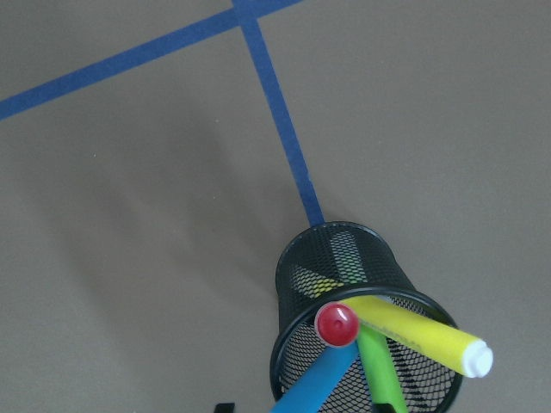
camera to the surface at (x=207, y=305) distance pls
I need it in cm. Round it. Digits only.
28
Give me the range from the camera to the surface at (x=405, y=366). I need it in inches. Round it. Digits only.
9
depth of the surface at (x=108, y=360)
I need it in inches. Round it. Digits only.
12
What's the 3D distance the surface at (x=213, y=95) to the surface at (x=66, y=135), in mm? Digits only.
95
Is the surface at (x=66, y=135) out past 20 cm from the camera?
yes
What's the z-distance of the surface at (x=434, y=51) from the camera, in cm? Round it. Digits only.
23
